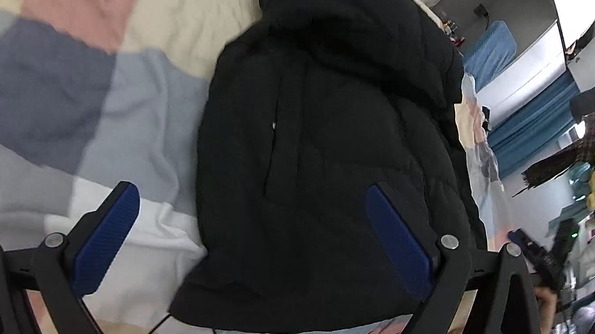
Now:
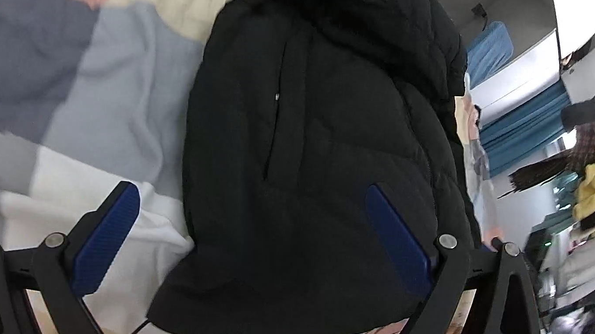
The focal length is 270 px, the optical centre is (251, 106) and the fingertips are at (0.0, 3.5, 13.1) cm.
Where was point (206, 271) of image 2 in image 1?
[217, 273]
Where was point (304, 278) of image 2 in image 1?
[301, 278]
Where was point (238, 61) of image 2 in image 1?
[239, 94]
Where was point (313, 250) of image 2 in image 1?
[309, 255]
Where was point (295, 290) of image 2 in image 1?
[294, 288]
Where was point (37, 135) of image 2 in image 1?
[72, 167]
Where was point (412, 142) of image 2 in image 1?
[404, 154]
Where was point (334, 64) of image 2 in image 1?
[328, 87]
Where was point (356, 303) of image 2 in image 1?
[351, 301]
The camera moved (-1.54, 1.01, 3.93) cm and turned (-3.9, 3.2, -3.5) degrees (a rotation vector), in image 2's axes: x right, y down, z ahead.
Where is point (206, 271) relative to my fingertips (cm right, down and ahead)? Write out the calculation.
In image 1: (217, 273)
Lens distortion: too large to triangulate
Depth ≈ 14.3 cm
Right of the camera ≈ -2.8 cm
Down from the camera ≈ 10.2 cm
Offset = (right, down, depth) - fingertips = (-2.8, 10.2, 14.3) - (0.0, 3.5, 13.1) = (-2.8, 6.7, 1.2) cm
Would closing now pinch that exact spot? no
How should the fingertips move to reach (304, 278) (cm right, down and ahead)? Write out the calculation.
In image 1: (301, 278)
Lens distortion: too large to triangulate
Depth ≈ 15.0 cm
Right of the camera ≈ 3.5 cm
Down from the camera ≈ 11.5 cm
Offset = (right, down, depth) - fingertips = (3.5, 11.5, 15.0) - (0.0, 3.5, 13.1) = (3.5, 8.0, 1.9) cm
Would closing now pinch that exact spot? no
